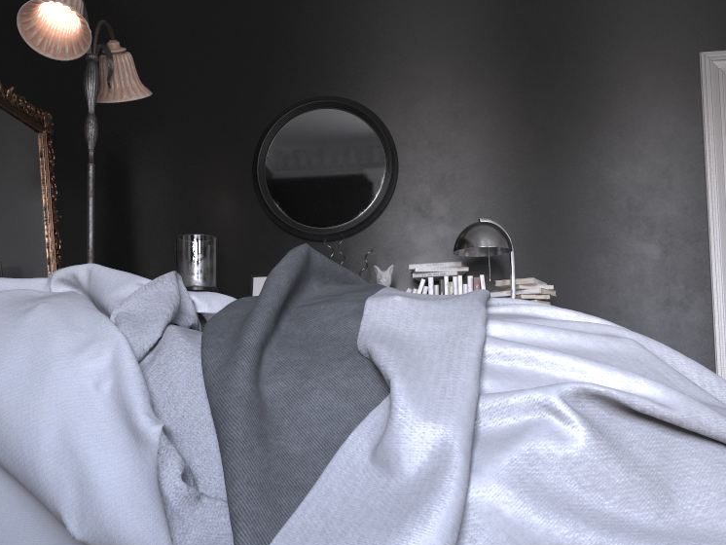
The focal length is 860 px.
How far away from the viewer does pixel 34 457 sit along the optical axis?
4.37ft

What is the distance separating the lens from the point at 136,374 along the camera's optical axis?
4.56 ft

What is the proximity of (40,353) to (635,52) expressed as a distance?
4.74 meters

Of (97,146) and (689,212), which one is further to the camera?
(97,146)

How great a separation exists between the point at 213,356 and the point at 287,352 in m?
0.12

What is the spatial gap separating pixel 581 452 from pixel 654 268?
169 inches

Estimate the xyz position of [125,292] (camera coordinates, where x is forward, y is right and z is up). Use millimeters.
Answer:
(1722, -480, -40)

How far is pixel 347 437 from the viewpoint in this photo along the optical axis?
1.26 metres

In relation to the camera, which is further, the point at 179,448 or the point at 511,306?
the point at 511,306

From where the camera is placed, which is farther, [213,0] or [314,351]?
[213,0]

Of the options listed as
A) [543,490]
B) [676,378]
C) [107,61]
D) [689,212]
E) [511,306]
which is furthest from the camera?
[689,212]

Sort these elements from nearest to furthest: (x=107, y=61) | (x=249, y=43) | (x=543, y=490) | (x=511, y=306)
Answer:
(x=543, y=490) < (x=511, y=306) < (x=107, y=61) < (x=249, y=43)

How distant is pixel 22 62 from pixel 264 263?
1.81 meters

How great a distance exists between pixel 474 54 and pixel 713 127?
1486 millimetres

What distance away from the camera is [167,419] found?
1.36 meters

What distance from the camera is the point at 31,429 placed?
1359mm

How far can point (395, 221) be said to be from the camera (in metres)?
5.40

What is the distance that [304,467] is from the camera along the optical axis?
3.99ft

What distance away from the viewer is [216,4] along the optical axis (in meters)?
5.71

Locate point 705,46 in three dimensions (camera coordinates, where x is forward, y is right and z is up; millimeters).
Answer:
(5374, 2045, 1349)

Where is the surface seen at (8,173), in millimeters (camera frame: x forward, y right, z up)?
(4488, -1863, 519)

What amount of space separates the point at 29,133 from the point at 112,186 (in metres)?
0.86

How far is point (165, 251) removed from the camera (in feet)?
18.1
